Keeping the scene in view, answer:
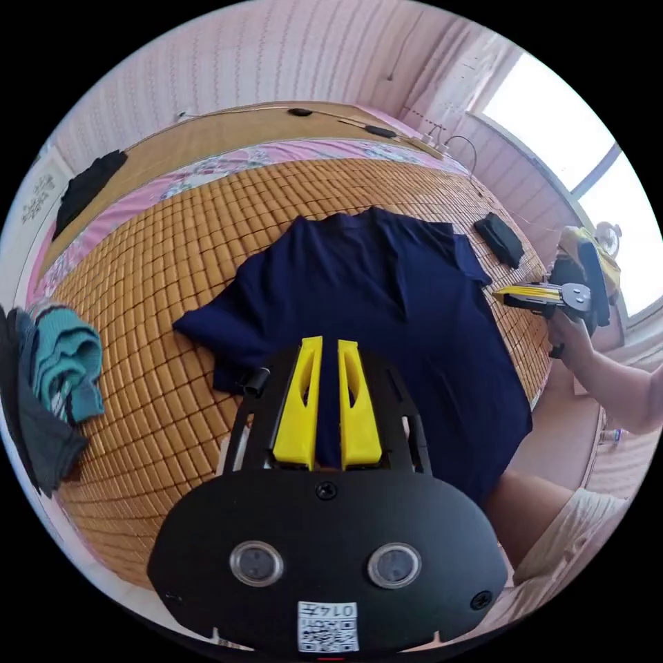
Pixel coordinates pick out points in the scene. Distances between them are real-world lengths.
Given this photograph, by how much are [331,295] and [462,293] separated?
1.104 ft

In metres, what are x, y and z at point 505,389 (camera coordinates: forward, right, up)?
(0.381, 0.445, -0.140)

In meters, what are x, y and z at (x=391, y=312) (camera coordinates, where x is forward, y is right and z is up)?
(0.367, 0.108, 0.046)

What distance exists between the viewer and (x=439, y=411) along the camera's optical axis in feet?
1.090

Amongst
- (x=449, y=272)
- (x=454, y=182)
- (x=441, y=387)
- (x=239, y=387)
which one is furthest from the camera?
(x=454, y=182)

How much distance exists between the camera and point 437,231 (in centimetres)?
46.6

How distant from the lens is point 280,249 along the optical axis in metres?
0.358

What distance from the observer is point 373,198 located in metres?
0.493

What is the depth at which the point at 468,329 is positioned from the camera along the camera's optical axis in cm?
39.9

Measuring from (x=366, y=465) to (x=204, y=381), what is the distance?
0.312 meters

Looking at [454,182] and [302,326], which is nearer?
[302,326]

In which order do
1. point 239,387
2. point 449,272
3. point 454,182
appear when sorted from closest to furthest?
point 239,387, point 449,272, point 454,182

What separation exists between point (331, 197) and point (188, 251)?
0.390 meters

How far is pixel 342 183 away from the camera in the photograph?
49.2cm

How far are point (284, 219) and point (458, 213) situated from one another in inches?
27.32

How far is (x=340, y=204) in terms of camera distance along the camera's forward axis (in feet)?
1.486

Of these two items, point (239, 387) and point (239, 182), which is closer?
point (239, 387)

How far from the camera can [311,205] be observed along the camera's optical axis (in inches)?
16.97

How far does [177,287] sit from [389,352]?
0.434m

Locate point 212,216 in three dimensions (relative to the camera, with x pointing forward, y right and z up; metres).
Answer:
(0.371, -0.309, 0.298)

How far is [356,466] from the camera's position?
6.1 cm

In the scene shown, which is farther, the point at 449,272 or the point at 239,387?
the point at 449,272

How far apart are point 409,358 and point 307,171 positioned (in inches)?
24.62
